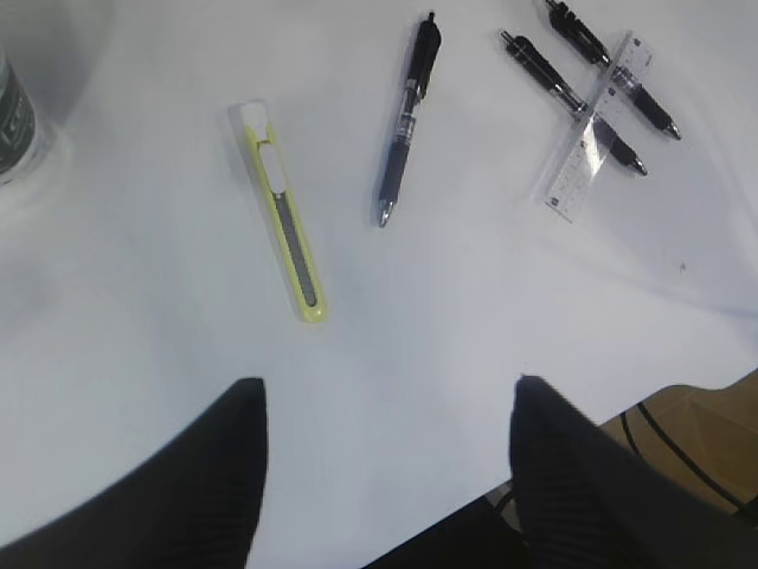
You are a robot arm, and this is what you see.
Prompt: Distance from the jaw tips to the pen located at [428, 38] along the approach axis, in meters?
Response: 0.301 m

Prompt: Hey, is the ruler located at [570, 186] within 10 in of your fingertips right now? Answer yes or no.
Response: no

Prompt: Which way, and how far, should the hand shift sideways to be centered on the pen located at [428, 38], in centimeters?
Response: right 2.6 cm

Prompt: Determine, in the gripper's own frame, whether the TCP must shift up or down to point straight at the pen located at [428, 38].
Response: up

